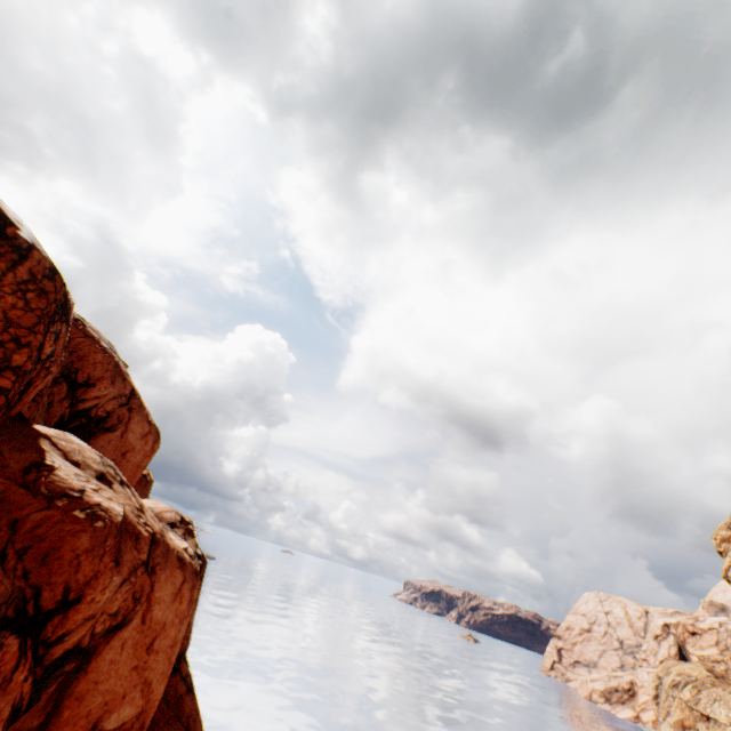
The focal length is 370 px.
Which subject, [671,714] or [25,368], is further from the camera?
[671,714]

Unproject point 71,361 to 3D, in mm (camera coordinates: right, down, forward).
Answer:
(-18068, -246, 22453)

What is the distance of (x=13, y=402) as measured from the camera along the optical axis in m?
12.5

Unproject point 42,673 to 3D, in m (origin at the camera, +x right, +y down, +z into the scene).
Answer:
(-9.54, 9.10, 10.80)

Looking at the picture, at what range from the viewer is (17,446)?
1191 centimetres

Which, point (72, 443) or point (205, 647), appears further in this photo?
point (205, 647)

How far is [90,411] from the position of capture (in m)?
23.9

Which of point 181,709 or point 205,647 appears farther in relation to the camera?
point 205,647

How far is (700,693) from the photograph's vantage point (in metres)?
73.1

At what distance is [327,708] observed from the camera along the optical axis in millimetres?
43750

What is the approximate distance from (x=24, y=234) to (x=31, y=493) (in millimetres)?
8308

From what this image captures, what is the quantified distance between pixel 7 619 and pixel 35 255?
1079 centimetres

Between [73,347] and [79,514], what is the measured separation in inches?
600

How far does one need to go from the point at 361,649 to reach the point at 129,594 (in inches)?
3133

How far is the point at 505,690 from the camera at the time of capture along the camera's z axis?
256 feet

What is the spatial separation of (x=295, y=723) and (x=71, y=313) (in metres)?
45.8

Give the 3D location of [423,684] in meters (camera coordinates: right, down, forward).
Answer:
(10.19, 56.39, 64.56)

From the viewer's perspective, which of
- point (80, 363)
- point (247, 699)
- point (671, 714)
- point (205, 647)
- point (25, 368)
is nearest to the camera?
point (25, 368)

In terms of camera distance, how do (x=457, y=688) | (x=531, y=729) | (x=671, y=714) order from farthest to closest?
(x=671, y=714), (x=457, y=688), (x=531, y=729)

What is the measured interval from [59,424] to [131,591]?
41.7 feet

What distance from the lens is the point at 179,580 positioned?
1955 centimetres

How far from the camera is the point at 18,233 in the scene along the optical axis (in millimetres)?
11531

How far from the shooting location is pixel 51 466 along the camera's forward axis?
12430 millimetres
